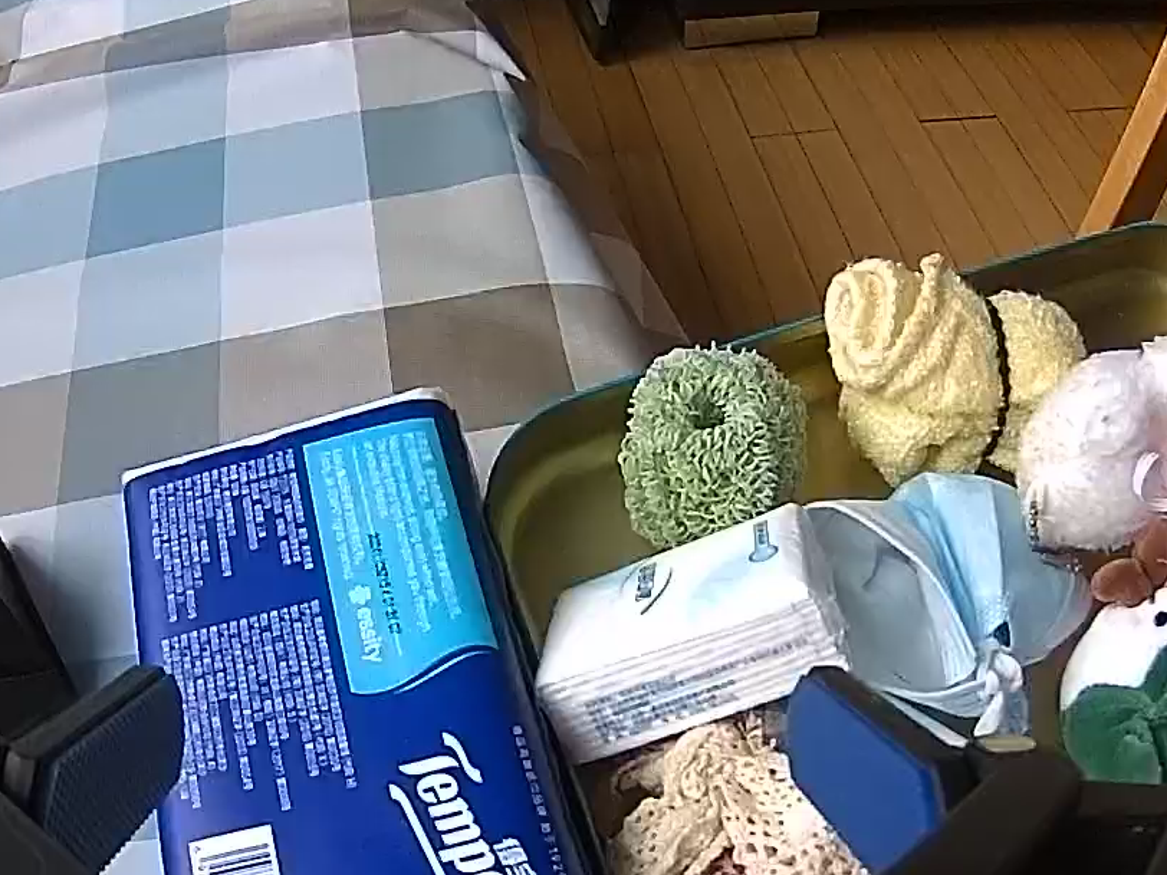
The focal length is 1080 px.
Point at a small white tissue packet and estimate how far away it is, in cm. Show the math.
Location: (715, 627)
Edge pixels: (538, 695), (828, 584)
Size in the image = √((828 - 538)² + (695 - 584)²) = 311 px
Real size ≈ 7.4 cm
Distance = focal length · real size / size in the image = 1080 · 7.4 / 311 = 25.7 cm
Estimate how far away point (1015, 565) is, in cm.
26.7
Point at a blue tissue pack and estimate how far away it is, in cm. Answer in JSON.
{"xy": [364, 815], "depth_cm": 22.9}
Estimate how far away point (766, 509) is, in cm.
28.5
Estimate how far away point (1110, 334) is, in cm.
35.4
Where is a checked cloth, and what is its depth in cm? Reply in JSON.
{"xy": [52, 180], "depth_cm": 46.7}
